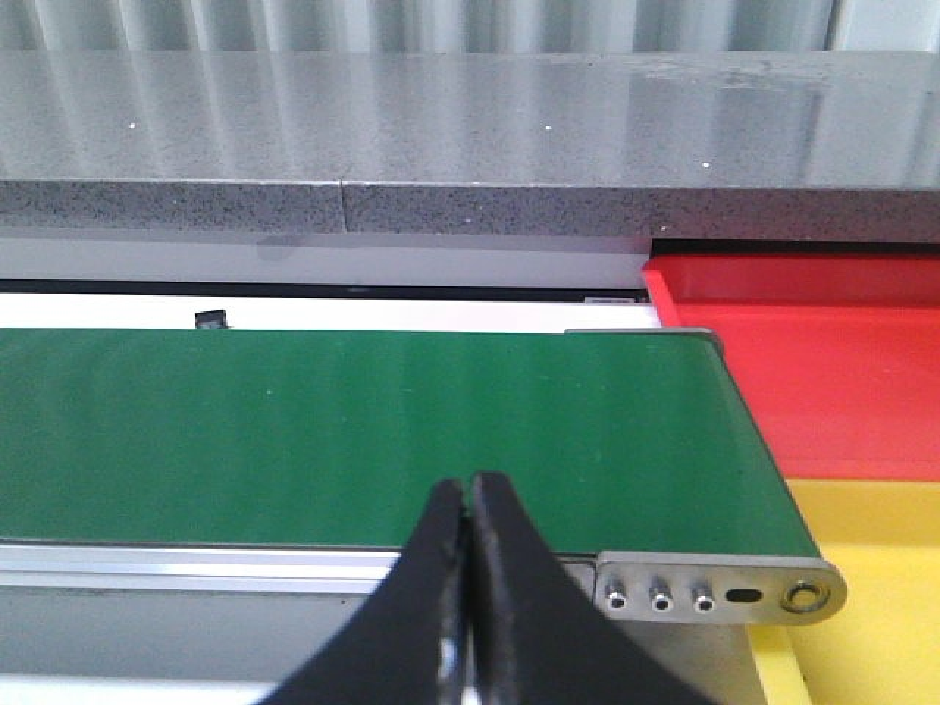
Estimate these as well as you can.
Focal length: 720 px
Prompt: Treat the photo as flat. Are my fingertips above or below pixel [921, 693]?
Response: The fingertips appear above pixel [921, 693] in the photo.

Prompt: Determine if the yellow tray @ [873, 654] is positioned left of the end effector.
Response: nope

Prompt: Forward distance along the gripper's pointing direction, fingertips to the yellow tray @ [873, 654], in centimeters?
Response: 12.5cm more.

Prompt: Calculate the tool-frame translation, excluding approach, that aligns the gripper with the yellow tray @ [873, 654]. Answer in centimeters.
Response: Move 15.4cm right and 14.4cm down.

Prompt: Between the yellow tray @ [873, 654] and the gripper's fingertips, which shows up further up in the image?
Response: The gripper's fingertips are further up in the image.

